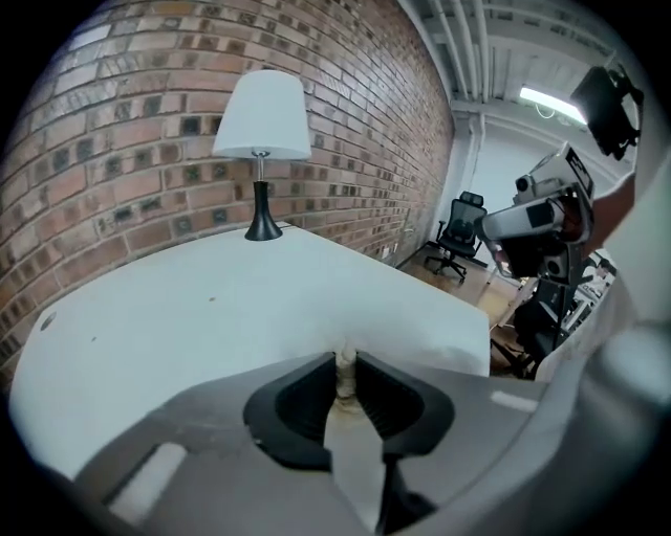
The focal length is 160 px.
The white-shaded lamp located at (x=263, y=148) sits 22.4 cm from the camera.
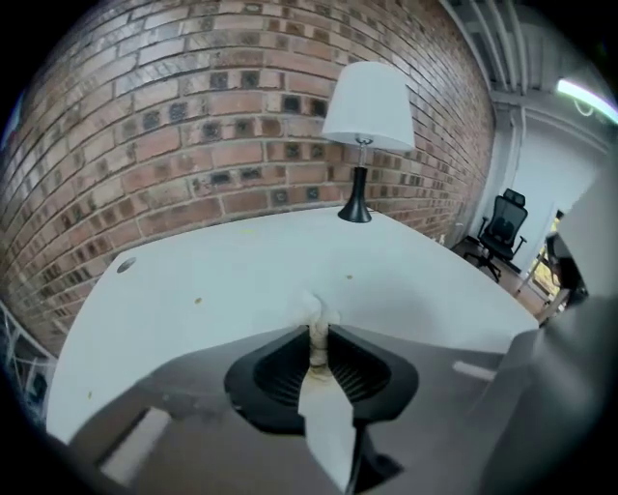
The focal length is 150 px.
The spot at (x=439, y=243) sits 118.3 cm from the camera.
